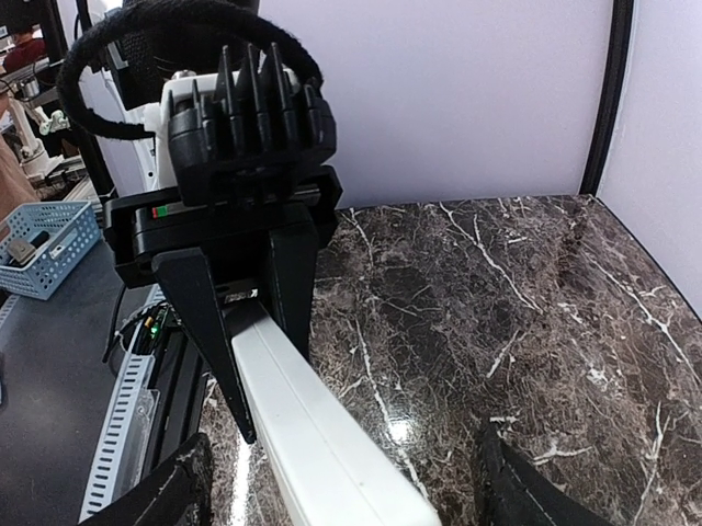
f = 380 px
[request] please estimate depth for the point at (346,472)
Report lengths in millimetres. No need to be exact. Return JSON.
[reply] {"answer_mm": 61}
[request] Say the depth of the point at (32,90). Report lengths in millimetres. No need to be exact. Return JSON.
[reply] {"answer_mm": 587}
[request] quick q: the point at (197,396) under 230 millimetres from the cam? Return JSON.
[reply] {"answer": false}
